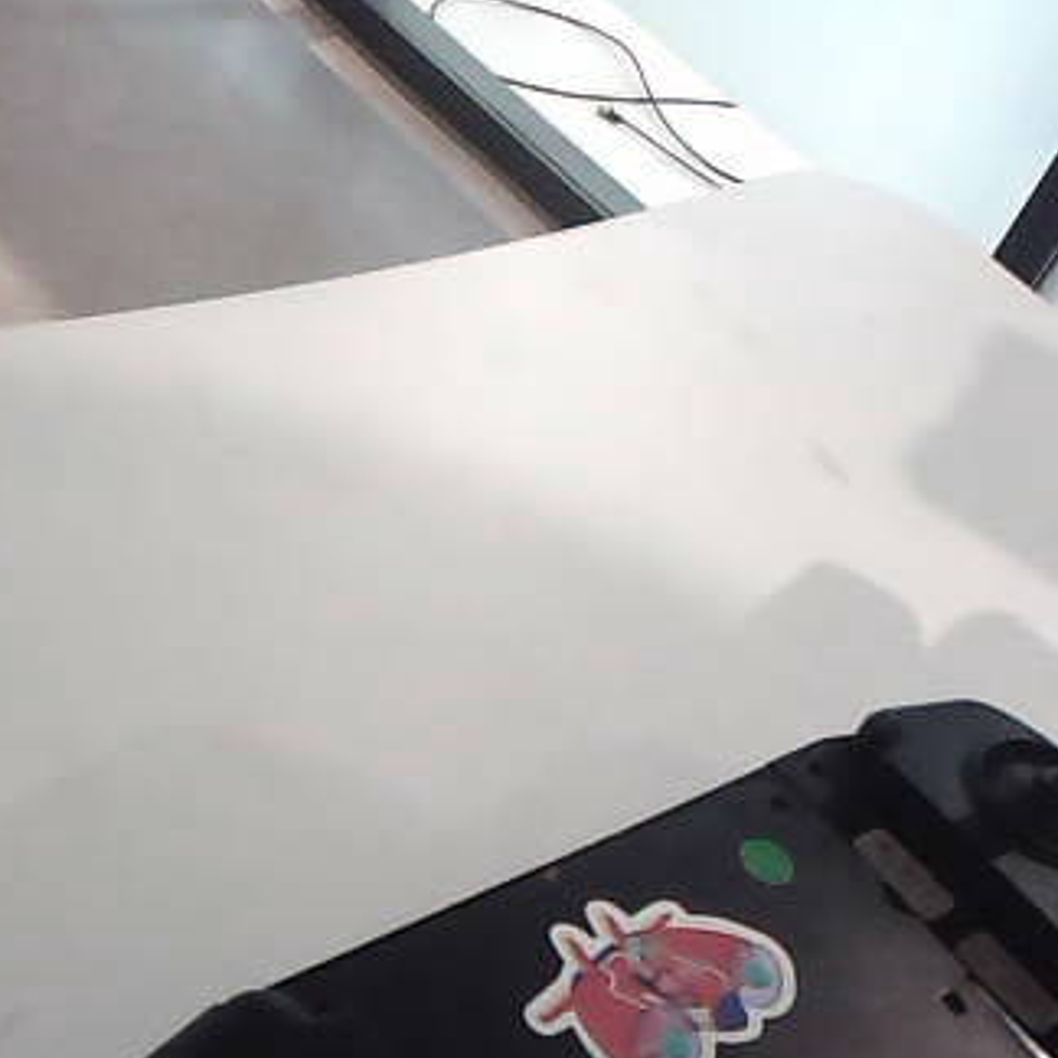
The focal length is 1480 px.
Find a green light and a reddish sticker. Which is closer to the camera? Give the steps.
Green light: at (765, 857), depth ≈ 26.9 cm
Reddish sticker: at (657, 987), depth ≈ 24.2 cm
Depths: 24.2 < 26.9
Answer: reddish sticker
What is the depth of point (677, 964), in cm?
24.6
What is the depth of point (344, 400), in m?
0.374
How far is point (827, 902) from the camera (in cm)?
26.6
